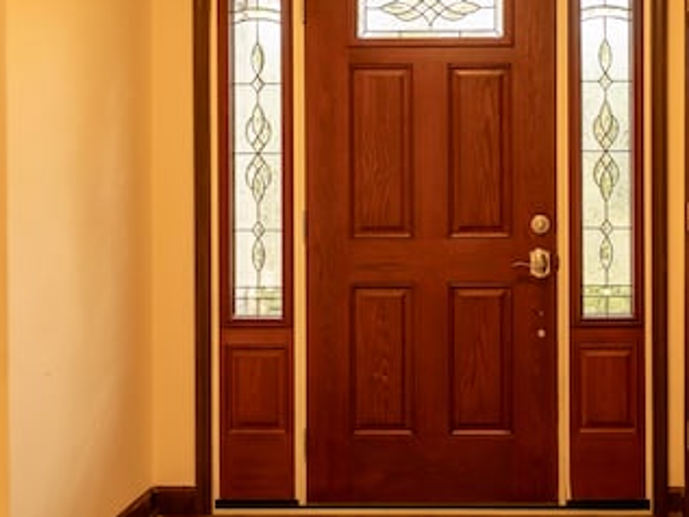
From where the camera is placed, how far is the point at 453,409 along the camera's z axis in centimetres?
400

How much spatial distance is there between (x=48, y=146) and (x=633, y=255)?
222 cm

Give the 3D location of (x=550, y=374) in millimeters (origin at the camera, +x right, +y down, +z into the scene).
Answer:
(800, 447, 3970)

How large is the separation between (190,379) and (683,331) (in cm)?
190

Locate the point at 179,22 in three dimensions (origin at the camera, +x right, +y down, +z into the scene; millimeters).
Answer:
(-647, -923, 3918)

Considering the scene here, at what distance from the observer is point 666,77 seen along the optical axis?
3.81 m

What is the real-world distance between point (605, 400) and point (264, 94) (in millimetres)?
1782

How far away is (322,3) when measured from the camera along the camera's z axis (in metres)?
3.88

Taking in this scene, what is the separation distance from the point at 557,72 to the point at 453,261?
2.73ft

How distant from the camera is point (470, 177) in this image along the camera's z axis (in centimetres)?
392

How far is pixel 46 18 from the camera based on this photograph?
301 centimetres

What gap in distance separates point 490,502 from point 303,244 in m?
1.24

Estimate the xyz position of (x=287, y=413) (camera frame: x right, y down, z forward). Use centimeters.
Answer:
(-22, 61, 404)

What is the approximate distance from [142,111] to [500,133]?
1.38 meters

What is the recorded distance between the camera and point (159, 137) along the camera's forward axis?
3974mm

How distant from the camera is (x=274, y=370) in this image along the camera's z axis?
403 centimetres

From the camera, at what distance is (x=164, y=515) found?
4060mm

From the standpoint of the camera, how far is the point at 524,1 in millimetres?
3845
